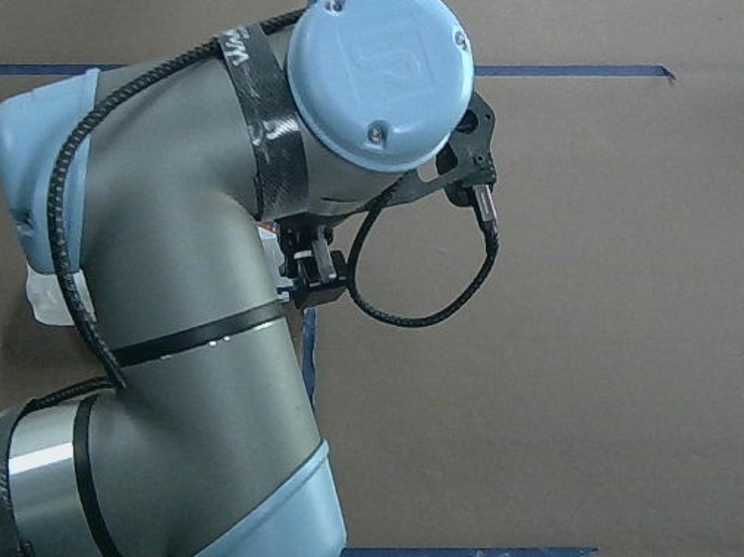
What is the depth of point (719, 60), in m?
0.902
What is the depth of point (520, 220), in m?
0.851
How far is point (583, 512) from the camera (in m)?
0.768
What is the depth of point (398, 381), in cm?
79.9
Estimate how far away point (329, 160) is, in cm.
42.3
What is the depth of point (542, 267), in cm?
83.4
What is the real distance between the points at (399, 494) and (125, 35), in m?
0.454
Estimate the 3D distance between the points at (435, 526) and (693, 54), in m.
0.464
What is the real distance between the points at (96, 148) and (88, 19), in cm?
55.6
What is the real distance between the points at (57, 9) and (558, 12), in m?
0.449
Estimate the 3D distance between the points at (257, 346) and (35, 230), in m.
0.097
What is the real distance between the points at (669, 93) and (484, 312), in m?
0.260
